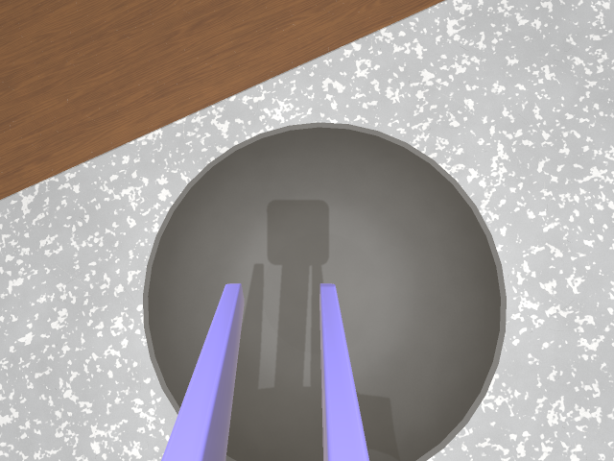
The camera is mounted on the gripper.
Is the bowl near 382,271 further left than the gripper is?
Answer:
no
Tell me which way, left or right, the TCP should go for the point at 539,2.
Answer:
Right, I think.
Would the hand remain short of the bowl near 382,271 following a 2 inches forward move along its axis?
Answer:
yes
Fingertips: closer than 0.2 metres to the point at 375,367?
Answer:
yes
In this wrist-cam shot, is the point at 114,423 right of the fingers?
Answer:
no
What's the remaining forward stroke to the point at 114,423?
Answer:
The point at 114,423: 13 millimetres.
